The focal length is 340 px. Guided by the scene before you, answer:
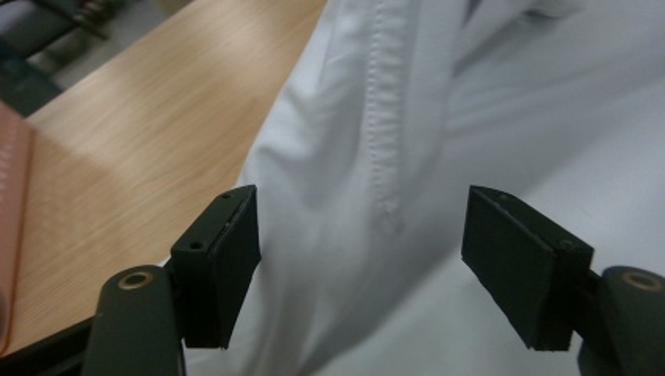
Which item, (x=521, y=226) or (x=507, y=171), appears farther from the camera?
(x=507, y=171)

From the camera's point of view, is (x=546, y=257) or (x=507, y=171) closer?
(x=546, y=257)

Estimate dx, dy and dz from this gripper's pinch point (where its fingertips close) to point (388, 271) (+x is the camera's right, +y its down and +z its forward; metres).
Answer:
(0.011, 0.024, 0.015)

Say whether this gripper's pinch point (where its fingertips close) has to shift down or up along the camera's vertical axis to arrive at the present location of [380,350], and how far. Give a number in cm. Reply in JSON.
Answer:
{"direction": "down", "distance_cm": 4.7}

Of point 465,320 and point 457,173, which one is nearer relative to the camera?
point 465,320

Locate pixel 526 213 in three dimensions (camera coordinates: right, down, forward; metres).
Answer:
(0.044, 0.006, 0.077)

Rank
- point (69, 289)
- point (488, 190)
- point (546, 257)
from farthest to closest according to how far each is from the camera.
point (69, 289)
point (488, 190)
point (546, 257)

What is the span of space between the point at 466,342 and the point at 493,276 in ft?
0.12

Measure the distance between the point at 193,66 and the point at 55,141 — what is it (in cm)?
14.8

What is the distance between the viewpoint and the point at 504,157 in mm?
137

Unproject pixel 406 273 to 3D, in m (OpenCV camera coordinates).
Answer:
(0.027, 0.031, 0.126)

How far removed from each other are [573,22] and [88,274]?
0.937 ft

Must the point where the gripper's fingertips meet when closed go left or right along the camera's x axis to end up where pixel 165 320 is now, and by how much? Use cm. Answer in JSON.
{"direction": "left", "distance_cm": 3.6}

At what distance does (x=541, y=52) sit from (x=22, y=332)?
0.30 m

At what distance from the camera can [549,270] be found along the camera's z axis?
6.4 centimetres

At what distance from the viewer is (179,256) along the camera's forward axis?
6.6 cm

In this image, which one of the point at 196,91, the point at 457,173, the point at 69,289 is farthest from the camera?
the point at 196,91

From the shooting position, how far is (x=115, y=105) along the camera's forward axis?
0.30 metres

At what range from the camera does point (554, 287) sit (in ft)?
0.21

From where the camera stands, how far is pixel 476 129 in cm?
14.9

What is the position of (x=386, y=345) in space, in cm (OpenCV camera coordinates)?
(1.8, 5.3, 11.5)

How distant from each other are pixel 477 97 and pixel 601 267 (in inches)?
3.42

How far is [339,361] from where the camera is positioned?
0.385 feet

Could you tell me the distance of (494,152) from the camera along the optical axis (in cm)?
14.0

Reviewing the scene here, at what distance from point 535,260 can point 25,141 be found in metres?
0.41

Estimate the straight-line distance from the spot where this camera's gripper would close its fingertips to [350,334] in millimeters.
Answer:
46

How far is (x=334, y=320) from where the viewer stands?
112mm
